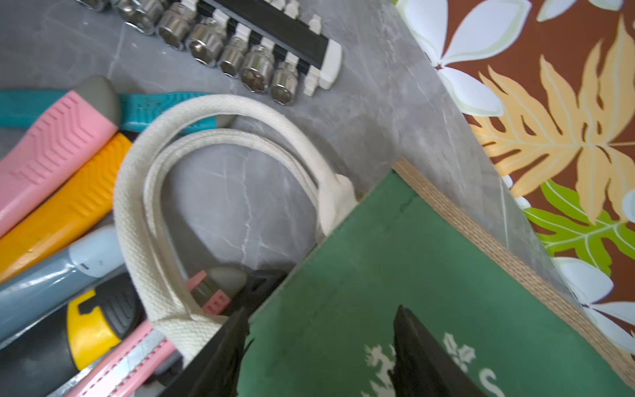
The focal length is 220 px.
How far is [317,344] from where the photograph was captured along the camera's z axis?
0.130 metres

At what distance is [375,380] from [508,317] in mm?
102

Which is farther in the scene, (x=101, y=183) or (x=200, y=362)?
(x=101, y=183)

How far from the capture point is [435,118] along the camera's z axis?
1.055 feet

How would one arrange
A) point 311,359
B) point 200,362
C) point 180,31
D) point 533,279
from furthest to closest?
1. point 180,31
2. point 533,279
3. point 311,359
4. point 200,362

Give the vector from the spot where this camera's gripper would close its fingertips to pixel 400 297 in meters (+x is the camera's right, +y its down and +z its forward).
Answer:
(0.055, 0.011, 0.052)

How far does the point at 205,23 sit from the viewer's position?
0.646ft

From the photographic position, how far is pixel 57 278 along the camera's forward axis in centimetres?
13.9

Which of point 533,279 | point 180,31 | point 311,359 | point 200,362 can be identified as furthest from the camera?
point 180,31

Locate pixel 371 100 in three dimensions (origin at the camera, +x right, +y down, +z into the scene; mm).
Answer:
(70, -115, 280)

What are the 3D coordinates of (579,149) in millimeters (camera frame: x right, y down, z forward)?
(360, -61, 303)

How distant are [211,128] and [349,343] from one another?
183 millimetres

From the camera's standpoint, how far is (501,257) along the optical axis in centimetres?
15.9

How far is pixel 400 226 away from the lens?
0.167 meters

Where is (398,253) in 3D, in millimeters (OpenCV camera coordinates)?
(58, 37, 158)

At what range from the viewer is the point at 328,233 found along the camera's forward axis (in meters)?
0.157

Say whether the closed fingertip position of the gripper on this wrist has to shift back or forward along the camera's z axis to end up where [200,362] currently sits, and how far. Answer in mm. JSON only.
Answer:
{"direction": "back", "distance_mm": 27}

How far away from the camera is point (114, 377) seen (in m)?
0.147

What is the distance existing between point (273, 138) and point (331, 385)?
19.0 cm

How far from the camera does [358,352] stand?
5.12 inches

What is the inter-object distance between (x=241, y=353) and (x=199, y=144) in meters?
0.149

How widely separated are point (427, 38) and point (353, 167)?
26.0 cm

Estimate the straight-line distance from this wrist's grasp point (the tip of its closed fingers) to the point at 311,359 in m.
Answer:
0.047

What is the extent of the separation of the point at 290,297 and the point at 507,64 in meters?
0.395

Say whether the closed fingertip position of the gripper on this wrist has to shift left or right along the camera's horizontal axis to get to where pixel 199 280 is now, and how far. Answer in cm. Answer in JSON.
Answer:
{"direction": "left", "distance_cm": 9.0}

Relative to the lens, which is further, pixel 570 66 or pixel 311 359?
pixel 570 66
